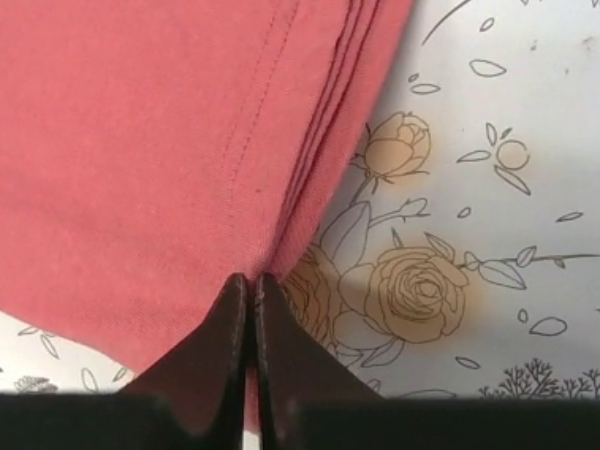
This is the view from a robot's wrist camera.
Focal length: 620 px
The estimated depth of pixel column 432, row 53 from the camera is 167mm.
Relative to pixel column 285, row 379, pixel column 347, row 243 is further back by 91mm.
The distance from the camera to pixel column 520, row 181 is 161mm.
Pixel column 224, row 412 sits 72mm from the camera.
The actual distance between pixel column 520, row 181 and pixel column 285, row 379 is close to 100mm.
